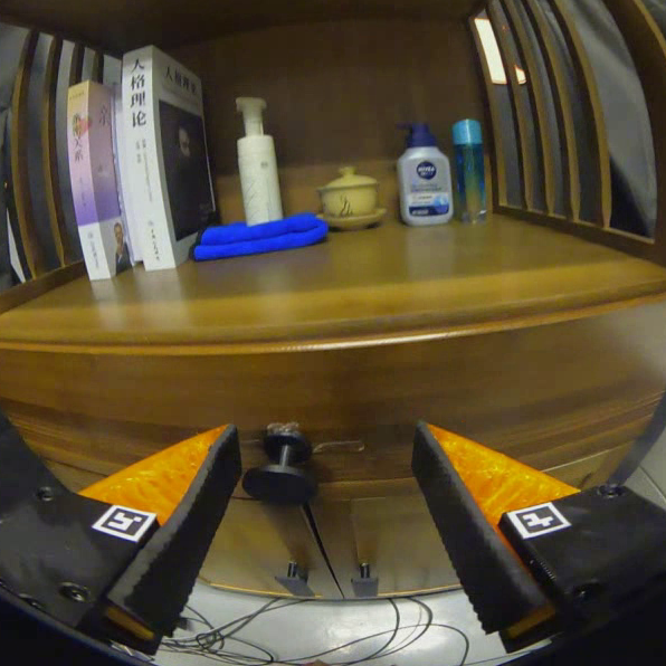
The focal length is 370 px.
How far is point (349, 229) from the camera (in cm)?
40.8
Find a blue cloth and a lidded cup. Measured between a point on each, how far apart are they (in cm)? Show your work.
Blue cloth: pixel (257, 232), depth ≈ 33.8 cm
Lidded cup: pixel (349, 194), depth ≈ 39.0 cm
Gap across the image ≈ 10.6 cm
Depth gap = 39.0 − 33.8 = 5.2 cm
Distance = √(gap across the image² + depth gap²) = √(10.6² + 5.2²) = 11.8 cm
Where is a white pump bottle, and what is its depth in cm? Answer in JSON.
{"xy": [256, 163], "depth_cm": 37.3}
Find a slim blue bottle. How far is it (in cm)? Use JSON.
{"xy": [469, 170], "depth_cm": 38.7}
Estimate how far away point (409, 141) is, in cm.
38.1
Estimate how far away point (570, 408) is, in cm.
17.7
